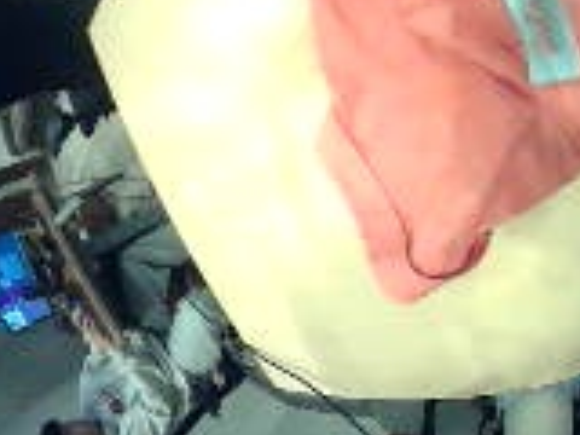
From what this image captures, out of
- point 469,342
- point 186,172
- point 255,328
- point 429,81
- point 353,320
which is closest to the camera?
point 429,81

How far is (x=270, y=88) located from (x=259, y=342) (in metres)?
0.39

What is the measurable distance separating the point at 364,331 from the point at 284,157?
0.22m

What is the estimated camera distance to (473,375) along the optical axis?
0.26 metres

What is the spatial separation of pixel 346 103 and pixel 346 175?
0.194 feet

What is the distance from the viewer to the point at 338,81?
19.5cm

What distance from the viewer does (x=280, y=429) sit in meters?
1.73

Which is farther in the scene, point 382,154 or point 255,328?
point 255,328

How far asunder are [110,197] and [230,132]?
2.40 m

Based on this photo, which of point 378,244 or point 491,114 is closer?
point 491,114

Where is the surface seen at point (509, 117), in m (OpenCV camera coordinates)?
(0.113, -0.049, 0.110)

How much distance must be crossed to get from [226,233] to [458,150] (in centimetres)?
29.4

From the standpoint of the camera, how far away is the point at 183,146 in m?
0.34

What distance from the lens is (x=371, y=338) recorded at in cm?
30.8

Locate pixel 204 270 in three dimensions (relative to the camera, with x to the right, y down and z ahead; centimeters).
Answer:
(-13.8, 8.7, 42.7)

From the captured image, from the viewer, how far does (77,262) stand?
842mm

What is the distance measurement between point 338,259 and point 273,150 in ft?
0.44

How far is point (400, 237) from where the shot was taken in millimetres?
190

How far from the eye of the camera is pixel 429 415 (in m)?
0.31

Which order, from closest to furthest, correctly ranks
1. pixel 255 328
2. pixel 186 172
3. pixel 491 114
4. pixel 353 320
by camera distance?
pixel 491 114, pixel 353 320, pixel 186 172, pixel 255 328

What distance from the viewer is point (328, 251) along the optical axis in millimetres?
289

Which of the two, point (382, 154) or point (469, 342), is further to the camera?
point (469, 342)

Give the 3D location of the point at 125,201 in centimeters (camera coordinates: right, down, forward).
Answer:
(-135.1, -12.1, 199.6)
